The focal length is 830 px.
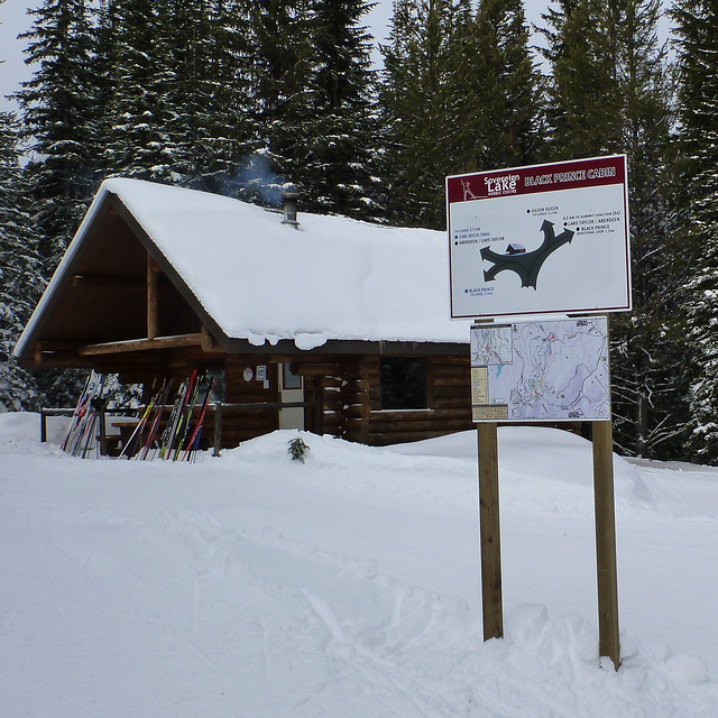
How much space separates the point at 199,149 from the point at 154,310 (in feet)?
49.6

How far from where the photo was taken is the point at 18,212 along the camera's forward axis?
96.4ft

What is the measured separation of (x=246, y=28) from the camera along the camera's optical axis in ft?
96.7

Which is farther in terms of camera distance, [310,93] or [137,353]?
[310,93]

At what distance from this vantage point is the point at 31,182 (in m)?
34.7

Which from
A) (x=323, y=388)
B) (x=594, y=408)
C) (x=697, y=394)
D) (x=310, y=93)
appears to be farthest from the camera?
(x=310, y=93)

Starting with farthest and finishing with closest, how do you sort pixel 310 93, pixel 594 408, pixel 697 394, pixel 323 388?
pixel 310 93 > pixel 697 394 > pixel 323 388 > pixel 594 408

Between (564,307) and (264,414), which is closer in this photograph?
(564,307)

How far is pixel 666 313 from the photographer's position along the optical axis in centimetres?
2369

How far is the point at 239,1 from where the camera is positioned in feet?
98.8

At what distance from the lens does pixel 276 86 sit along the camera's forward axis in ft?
95.3

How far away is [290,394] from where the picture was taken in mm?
17328

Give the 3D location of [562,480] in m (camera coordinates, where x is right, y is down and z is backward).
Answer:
(2.69, 1.61, -11.01)

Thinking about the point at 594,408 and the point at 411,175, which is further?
the point at 411,175

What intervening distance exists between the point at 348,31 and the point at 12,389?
18063 mm

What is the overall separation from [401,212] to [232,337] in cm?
2101

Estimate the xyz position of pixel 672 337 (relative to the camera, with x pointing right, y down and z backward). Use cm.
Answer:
(771, -54, -2050)

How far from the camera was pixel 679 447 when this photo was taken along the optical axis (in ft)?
83.2

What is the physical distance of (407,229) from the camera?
22.0 m

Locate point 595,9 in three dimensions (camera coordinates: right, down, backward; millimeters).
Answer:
(6845, -10130, -24156)

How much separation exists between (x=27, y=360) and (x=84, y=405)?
1693 mm

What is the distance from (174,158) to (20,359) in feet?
40.9

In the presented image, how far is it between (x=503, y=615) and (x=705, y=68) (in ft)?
58.7
